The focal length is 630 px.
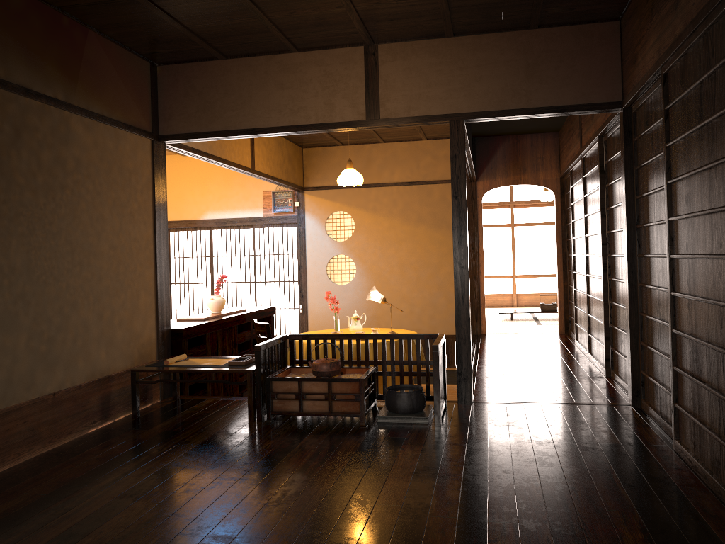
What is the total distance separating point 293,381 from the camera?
13.2ft

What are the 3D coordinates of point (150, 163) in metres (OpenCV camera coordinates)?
(-1.62, -0.69, 4.79)

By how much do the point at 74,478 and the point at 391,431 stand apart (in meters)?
1.73

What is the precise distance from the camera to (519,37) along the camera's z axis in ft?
14.3

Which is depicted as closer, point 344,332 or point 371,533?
point 371,533

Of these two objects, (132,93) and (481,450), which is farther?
(132,93)

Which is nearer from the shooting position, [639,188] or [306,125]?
[639,188]

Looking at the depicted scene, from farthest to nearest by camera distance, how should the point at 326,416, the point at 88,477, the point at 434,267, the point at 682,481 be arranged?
the point at 434,267 > the point at 326,416 > the point at 88,477 > the point at 682,481

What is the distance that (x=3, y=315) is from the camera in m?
3.31

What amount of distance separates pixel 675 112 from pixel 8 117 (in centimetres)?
348

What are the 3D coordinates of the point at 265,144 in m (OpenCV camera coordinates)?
(-1.12, -1.26, 7.25)

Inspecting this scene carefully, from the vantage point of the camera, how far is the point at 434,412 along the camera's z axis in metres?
3.86

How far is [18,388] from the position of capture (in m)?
3.40

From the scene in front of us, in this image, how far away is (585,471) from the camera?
299cm

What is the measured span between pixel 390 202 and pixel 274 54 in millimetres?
3978

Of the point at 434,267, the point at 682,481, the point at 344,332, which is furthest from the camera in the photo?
the point at 434,267

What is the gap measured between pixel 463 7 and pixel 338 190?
4.80 meters

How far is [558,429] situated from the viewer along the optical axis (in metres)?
3.71

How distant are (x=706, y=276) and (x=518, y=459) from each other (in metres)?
1.27

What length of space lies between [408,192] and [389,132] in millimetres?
956

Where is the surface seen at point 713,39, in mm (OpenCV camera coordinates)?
(1446, -884, 2586)

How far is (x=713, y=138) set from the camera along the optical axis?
2621 millimetres

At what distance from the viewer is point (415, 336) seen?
444 centimetres
